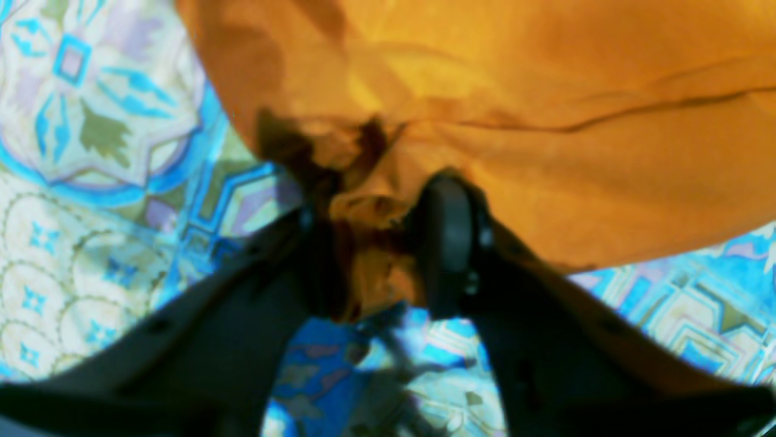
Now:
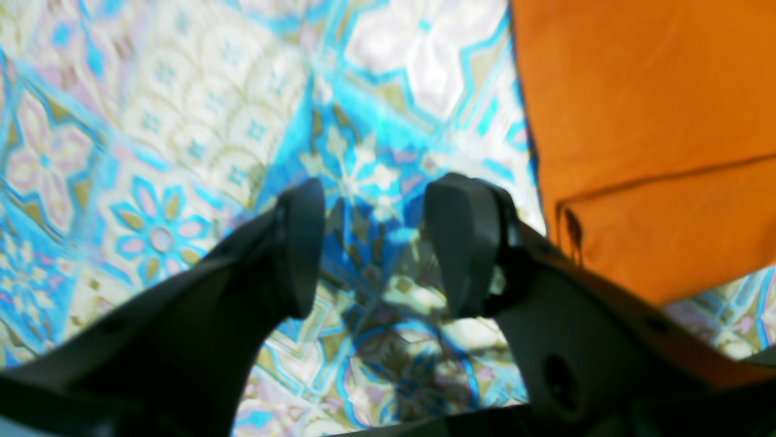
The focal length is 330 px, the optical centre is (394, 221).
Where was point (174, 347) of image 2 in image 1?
on the gripper
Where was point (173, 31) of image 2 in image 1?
out of view
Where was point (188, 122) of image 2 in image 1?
out of view
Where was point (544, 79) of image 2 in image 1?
hidden
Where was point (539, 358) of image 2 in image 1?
on the gripper
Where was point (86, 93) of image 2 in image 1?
out of view
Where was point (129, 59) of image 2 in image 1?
out of view
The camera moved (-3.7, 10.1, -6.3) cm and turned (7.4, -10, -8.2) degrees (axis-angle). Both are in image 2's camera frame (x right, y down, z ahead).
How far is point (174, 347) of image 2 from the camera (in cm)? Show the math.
Same point in image 1: it moves with the camera, so can't triangulate
Depth by eye ≈ 6.0 cm
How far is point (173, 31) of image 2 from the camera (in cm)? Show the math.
Same point in image 1: out of view, so can't triangulate
Depth by eye ≈ 18.5 cm
